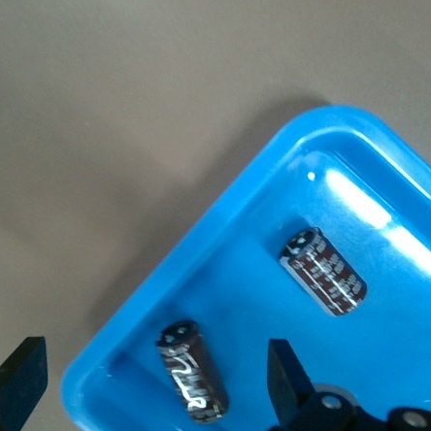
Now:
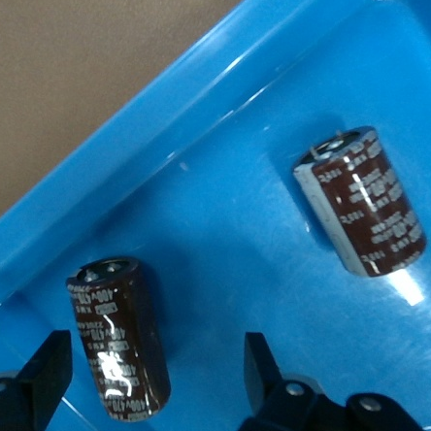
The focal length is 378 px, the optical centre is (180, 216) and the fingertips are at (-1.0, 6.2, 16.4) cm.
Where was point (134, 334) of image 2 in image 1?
[203, 369]
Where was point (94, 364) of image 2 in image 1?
[179, 391]
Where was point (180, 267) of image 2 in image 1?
[221, 321]
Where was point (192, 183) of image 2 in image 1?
[220, 271]
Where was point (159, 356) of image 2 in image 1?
[219, 380]
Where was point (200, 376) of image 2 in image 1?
[247, 388]
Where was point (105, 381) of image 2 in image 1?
[188, 400]
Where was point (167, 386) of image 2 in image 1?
[227, 398]
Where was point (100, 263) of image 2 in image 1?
[172, 328]
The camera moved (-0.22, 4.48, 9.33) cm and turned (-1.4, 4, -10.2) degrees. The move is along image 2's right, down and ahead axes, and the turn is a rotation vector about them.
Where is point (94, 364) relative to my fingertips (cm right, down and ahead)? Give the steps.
In image 1: (179, 391)
Lens distortion: small
Corrected for the turn = (179, 391) rotated by (1.4, -4, 10.2) degrees = (123, 376)
Parallax in x = 123 - 94 = 29 px
Pixels from centre = 123 - 180 = -57 px
Depth = (focal length × move right - pixels from centre × move ahead) / parallax = (378 × (-0.22) - (-57) × 9.33) / 29 = (-83.16 - (-531.81)) / 29 = 448.65 / 29 = 15.5 cm
Right of the camera = (x - centre x) × depth / focal length = (94 - 180) × 15.5 / 378 = -3.5 cm
Down from the camera = (y - centre y) × depth / focal length = (364 - 216) × 15.5 / 378 = 6.1 cm
Offset = (right, down, depth) - fingertips = (-3.5, 6.1, 15.5) - (-1.0, 6.2, 16.4) = (-2.5, -0.1, -0.9) cm
Between the fingers? maybe
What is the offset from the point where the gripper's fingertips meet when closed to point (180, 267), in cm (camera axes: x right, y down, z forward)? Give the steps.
In image 1: (221, 321)
Lens distortion: small
Corrected for the turn = (221, 321) rotated by (1.4, -4, 10.2) degrees = (176, 314)
Parallax in y = 314 - 267 = 47 px
Pixels from centre = 314 - 216 = 98 px
Depth = (focal length × move down - pixels from centre × move ahead) / parallax = (378 × 4.48 - 98 × 9.33) / 47 = (1693.44 - 914.34) / 47 = 779.1 / 47 = 16.6 cm
Right of the camera = (x - centre x) × depth / focal length = (180 - 180) × 16.6 / 378 = 0.0 cm
Down from the camera = (y - centre y) × depth / focal length = (267 - 216) × 16.6 / 378 = 2.2 cm
Offset = (right, down, depth) - fingertips = (0.0, 2.2, 16.6) - (-1.0, 6.2, 16.4) = (1.0, -4.0, 0.2) cm
Between the fingers? no
